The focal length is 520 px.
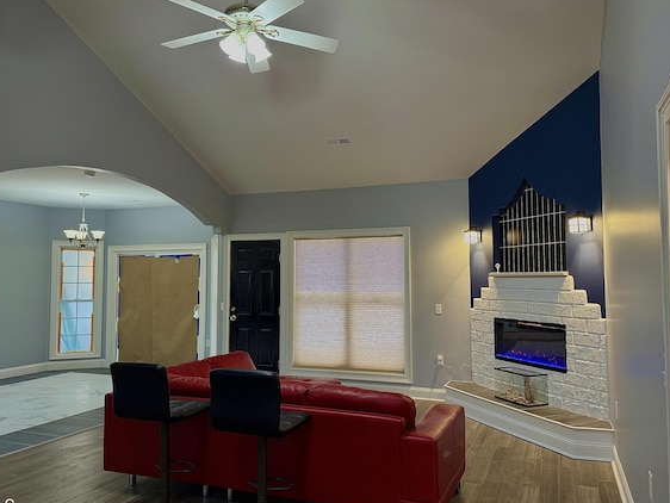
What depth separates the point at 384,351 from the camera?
6665 mm

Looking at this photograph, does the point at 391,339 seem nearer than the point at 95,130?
No

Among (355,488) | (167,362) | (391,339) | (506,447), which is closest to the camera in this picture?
(355,488)

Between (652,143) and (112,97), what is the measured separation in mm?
4947

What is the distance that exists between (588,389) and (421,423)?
214 centimetres

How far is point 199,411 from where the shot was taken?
135 inches

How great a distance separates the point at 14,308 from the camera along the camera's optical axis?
837cm

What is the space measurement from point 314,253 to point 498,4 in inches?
159

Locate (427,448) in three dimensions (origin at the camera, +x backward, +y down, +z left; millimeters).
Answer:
(-2946, 1128, -530)

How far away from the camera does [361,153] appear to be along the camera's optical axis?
20.2ft

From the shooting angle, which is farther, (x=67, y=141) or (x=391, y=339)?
(x=391, y=339)

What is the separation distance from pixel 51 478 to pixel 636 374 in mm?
4149

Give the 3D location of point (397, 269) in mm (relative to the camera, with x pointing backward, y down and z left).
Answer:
(-6635, 237, -811)

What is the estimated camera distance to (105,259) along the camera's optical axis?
925cm

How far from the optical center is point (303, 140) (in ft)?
19.9

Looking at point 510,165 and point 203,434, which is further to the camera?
point 510,165

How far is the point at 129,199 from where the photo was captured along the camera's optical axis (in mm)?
8219

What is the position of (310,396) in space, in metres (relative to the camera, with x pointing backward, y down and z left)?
(-3.39, 0.95, 0.16)

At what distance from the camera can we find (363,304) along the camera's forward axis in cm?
680

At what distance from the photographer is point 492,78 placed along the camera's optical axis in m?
4.72

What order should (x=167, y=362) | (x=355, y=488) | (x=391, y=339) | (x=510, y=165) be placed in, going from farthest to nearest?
(x=167, y=362), (x=391, y=339), (x=510, y=165), (x=355, y=488)

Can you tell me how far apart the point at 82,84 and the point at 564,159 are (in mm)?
4672

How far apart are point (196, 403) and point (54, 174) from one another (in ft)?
13.8
